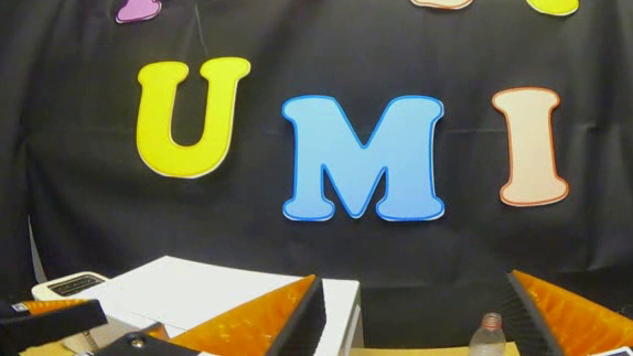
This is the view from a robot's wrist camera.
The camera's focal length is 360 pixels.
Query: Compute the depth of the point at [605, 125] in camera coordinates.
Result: It's roughly 0.616 meters from the lens.
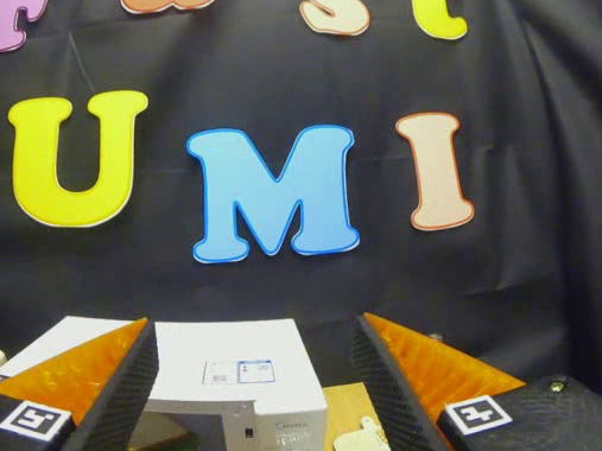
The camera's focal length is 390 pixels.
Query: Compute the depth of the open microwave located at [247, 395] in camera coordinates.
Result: It's roughly 0.399 meters from the lens.
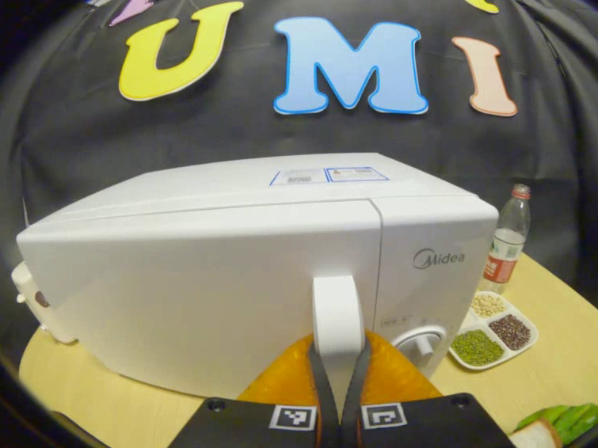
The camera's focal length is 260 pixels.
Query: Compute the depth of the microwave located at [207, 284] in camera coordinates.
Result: It's roughly 0.131 meters from the lens.
